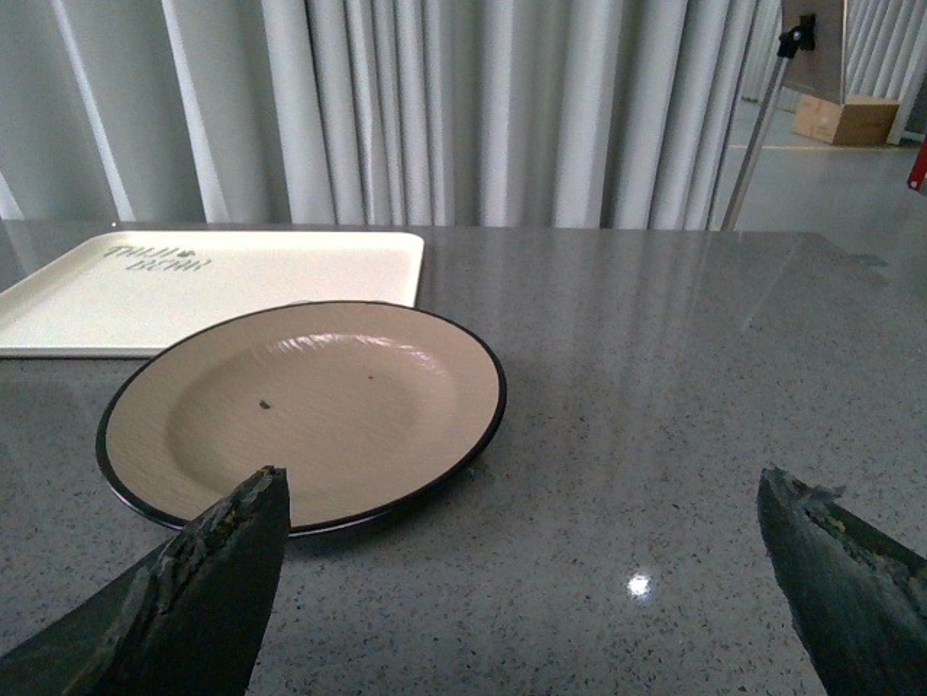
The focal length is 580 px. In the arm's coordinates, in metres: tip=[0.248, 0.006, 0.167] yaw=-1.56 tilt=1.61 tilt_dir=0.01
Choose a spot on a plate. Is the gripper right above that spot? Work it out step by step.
Plate: pixel (368, 399)
Where the gripper would land: below the picture
Offset right in the picture ≈ -0.072 m
Offset up in the picture ≈ 0.236 m
Picture right, in the arm's axes = (cos(yaw), sin(yaw)) = (cos(-1.56), sin(-1.56)) = (0.011, -1.000)
Picture up, in the arm's axes = (-sin(yaw), cos(yaw)) = (1.000, 0.011)
Move = offset right × picture right + offset up × picture up = -0.072 × (0.011, -1.000) + 0.236 × (1.000, 0.011) = (0.235, 0.075) m
Target = tip + move = (0.248, 0.006) + (0.235, 0.075) = (0.483, 0.081) m
Length of the move = √(0.235² + 0.075²) = 0.247 m
Lined up (within 0.02 m)? 0.247 ≥ 0.02, so no
